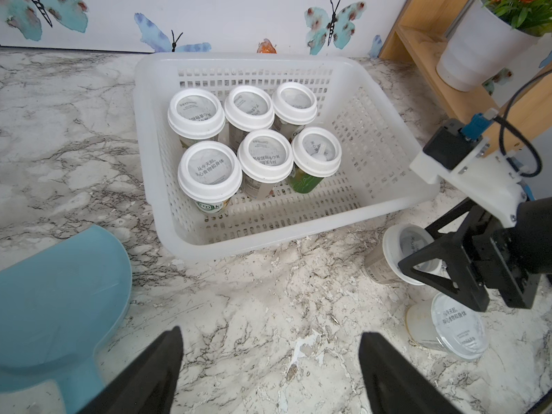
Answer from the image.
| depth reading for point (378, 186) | 36 cm. |
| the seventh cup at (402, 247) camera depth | 28 cm. |
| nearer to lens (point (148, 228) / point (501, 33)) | Point (148, 228). |
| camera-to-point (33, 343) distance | 22 cm. |
